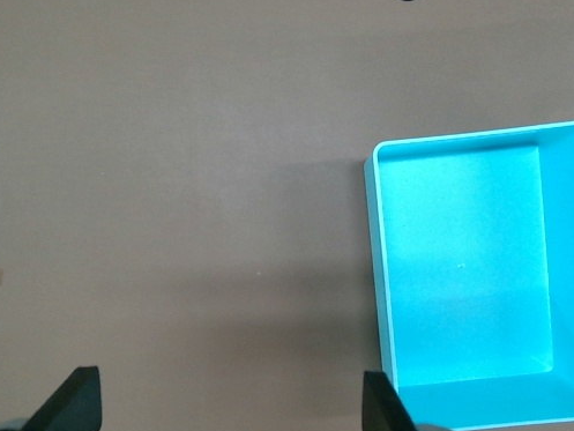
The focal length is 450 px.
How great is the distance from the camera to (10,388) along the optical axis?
22.60 inches

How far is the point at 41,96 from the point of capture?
56.0 cm

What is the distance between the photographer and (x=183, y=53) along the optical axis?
22.14 inches

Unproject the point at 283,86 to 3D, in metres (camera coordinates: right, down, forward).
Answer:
(-0.005, -0.164, 0.567)

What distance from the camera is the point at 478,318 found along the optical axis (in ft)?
1.915

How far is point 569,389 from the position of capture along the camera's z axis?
541 millimetres

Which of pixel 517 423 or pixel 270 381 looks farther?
pixel 270 381

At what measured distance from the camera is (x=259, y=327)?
1.897 ft

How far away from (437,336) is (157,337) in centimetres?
36.3

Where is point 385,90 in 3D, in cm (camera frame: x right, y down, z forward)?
(12.3, -15.7, 57.1)

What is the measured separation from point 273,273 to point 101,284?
0.226 m

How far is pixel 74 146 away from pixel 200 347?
1.010ft

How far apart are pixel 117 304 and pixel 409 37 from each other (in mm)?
507

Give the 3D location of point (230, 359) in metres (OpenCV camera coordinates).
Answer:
(-0.074, 0.189, 0.579)

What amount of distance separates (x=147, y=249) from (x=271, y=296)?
0.173 metres

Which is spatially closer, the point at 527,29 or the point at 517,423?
the point at 517,423

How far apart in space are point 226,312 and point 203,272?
0.061m

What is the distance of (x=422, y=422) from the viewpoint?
504 mm

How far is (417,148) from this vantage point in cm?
51.8

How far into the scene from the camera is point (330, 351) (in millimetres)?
582

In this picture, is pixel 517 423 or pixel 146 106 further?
pixel 146 106
